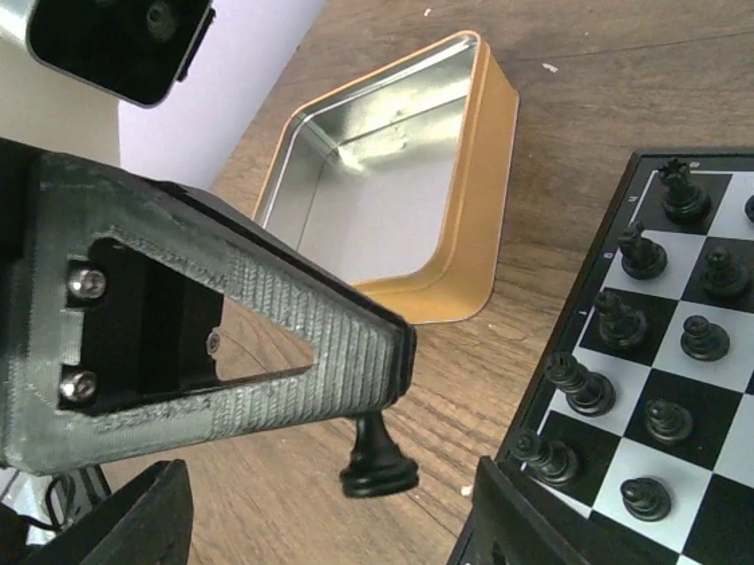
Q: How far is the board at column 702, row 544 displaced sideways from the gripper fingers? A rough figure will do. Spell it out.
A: right five inches
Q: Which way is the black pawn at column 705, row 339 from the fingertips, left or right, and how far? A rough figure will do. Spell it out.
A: right six inches
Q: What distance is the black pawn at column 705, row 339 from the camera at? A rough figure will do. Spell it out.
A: eight inches
